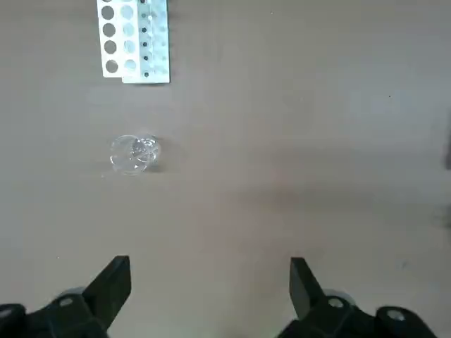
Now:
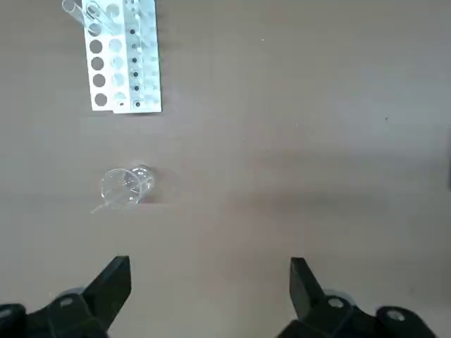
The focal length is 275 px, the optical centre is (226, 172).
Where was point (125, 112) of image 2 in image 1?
[134, 82]
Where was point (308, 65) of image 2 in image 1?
[315, 42]
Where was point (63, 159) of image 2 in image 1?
[71, 126]
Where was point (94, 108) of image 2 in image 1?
[104, 75]
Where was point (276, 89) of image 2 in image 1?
[282, 64]
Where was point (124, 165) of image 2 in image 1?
[132, 133]
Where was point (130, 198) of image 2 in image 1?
[136, 167]
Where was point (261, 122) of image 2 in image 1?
[265, 97]
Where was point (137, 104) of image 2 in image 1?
[146, 74]
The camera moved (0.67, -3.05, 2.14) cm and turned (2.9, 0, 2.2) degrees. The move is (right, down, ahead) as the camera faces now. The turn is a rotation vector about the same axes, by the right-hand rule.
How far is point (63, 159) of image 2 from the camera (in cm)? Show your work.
Match in image 1: (71, 126)
Lens distortion: small
Corrected for the turn = (71, 126) rotated by (-2.9, 0, -2.2) degrees = (71, 146)
Parallax in y = 146 - 159 = -13 px
Pixels from centre = 146 - 172 = -26 px
Depth = (focal length · move down - pixels from centre · move ahead) / parallax = (275 · (-3.05) - (-26) · 2.14) / (-13) = (-838.75 - (-55.64)) / (-13) = -783.11 / (-13) = 60.2 cm
